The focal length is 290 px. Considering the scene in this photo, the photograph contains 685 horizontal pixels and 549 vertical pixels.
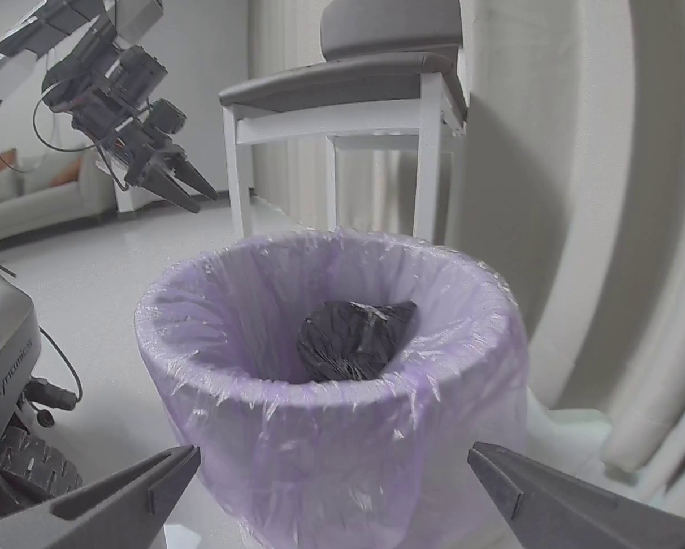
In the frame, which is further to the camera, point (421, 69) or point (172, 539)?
point (421, 69)

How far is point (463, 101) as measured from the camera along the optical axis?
427 mm

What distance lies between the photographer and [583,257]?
293 millimetres

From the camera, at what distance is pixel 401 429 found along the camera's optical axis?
0.094 meters

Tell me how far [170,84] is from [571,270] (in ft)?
11.055

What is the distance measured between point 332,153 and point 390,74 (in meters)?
0.482

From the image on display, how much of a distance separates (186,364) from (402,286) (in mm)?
195

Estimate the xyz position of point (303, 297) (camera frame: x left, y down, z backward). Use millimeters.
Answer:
(39, 23, -291)

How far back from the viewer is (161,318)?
139 mm

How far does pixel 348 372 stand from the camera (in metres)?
0.266

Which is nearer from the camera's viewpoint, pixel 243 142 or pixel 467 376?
pixel 467 376

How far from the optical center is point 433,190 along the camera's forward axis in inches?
14.26

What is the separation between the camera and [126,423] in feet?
1.072

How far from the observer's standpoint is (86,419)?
31.6 cm

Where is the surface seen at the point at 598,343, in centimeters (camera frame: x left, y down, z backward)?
(-31.2, 7.5, -28.2)

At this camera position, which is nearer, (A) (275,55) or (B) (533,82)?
(B) (533,82)

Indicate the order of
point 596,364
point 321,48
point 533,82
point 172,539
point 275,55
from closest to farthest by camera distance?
1. point 172,539
2. point 596,364
3. point 533,82
4. point 321,48
5. point 275,55

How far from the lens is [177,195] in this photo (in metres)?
0.286

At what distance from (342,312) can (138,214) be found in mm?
2868

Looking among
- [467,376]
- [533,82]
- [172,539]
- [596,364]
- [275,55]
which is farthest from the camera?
[275,55]

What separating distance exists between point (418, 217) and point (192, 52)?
10.727 ft

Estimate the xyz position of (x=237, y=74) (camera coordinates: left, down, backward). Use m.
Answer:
(1.036, -2.040, -2.572)

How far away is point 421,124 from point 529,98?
0.179 metres
